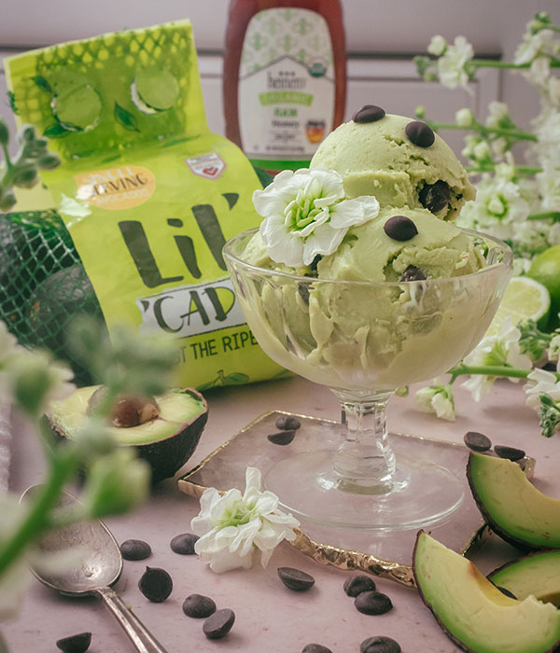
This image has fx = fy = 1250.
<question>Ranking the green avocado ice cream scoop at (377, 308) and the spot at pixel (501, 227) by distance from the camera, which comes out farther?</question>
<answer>the spot at pixel (501, 227)</answer>
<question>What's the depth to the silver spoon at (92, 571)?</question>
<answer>40.0 centimeters</answer>
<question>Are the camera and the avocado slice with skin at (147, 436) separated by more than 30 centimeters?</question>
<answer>yes</answer>
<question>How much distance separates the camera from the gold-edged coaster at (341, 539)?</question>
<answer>42.1 centimeters</answer>
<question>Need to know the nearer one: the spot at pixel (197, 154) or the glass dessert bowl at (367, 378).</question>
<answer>the glass dessert bowl at (367, 378)</answer>
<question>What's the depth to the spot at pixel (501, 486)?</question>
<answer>41.2 centimeters</answer>
